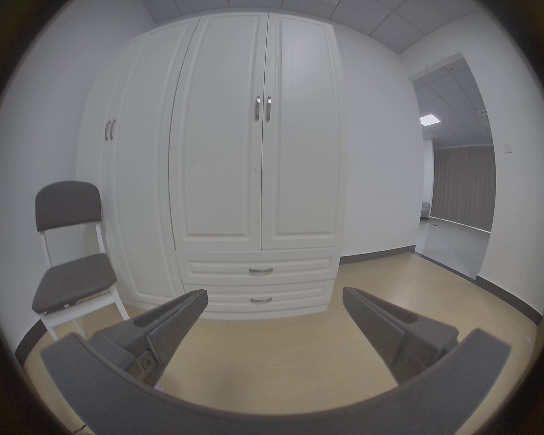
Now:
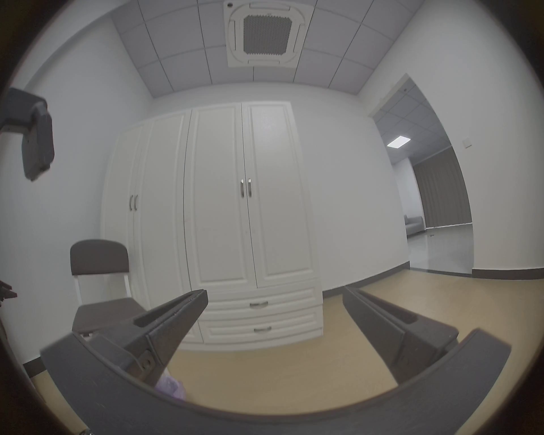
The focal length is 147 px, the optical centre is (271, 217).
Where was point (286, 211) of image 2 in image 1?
[315, 153]
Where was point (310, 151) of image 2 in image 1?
[341, 95]
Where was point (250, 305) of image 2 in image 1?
[249, 271]
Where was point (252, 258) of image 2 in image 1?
[259, 210]
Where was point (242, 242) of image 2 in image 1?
[248, 185]
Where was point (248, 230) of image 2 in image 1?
[259, 169]
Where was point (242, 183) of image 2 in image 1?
[258, 104]
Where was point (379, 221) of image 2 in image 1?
[399, 195]
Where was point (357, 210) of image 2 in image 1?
[380, 177]
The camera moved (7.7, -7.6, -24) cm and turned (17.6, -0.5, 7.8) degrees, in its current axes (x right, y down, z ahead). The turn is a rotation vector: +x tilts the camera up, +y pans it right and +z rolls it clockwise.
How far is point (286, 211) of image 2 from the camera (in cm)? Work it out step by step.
In image 1: (315, 153)
Lens distortion: too large to triangulate
Depth by eye ≈ 89.1 cm
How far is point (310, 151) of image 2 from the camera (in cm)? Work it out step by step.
In image 1: (341, 95)
Lens distortion: too large to triangulate
Depth by eye ≈ 158.3 cm
